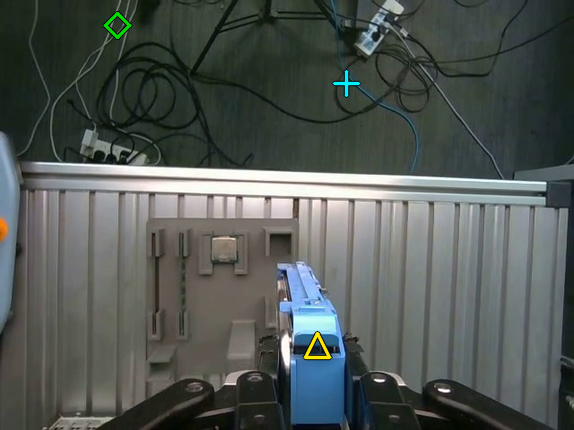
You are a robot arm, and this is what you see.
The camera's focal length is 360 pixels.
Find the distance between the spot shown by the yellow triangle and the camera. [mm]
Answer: I'd estimate 129 millimetres.
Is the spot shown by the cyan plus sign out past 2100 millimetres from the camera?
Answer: no
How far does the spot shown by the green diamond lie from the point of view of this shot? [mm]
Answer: Looks like 1288 millimetres.
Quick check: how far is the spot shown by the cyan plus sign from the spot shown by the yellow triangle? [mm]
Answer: I'd say 1372 millimetres.
